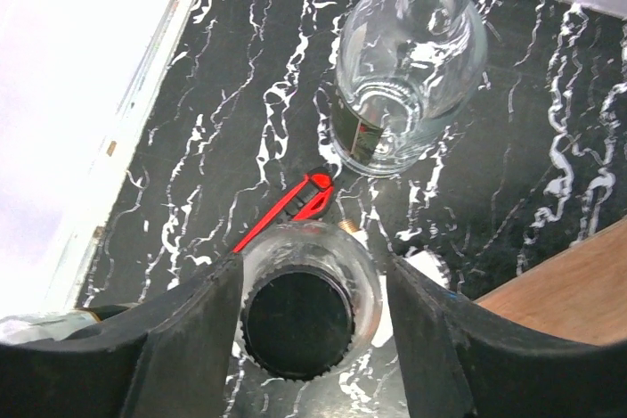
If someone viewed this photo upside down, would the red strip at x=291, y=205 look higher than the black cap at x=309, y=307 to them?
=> no
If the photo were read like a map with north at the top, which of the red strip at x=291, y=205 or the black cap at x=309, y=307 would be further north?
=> the red strip
